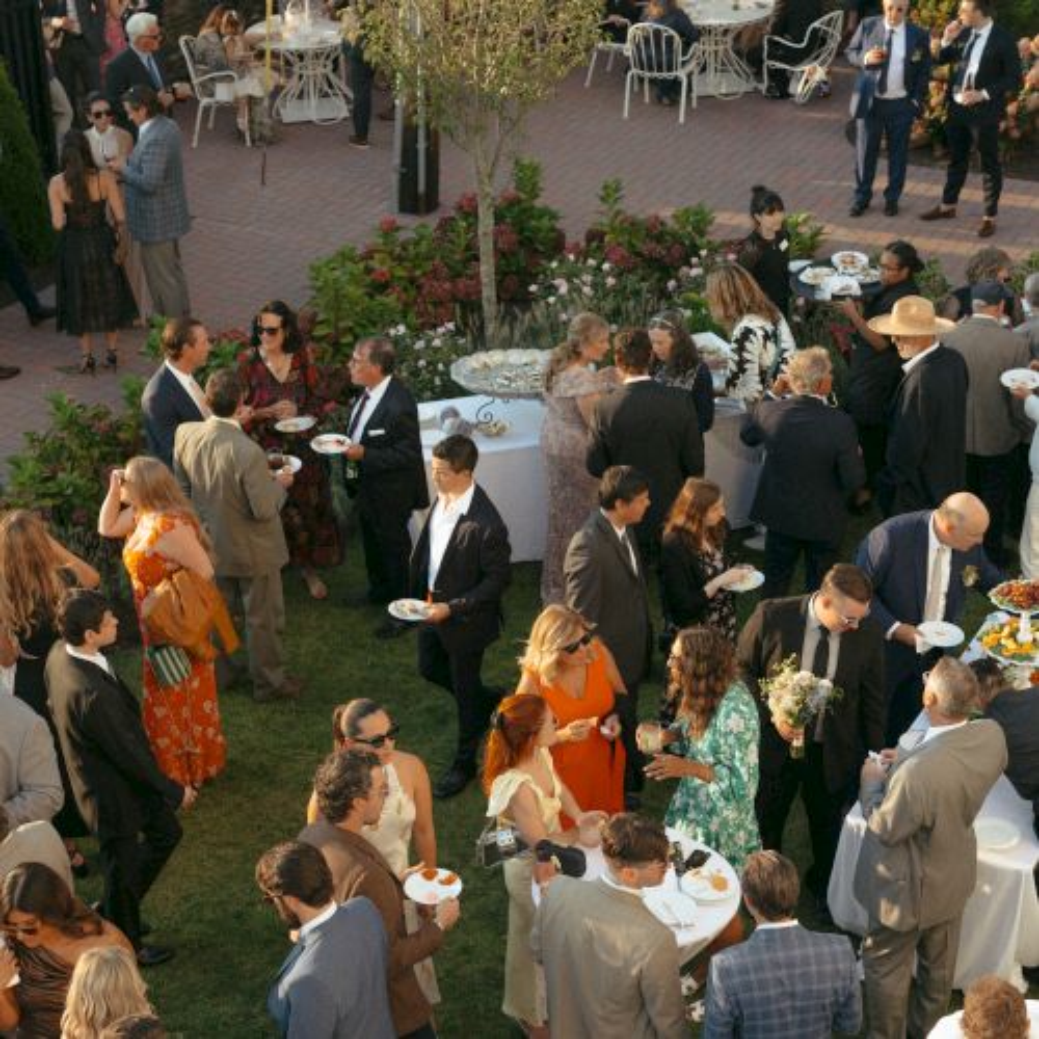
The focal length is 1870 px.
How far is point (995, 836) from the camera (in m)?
7.305
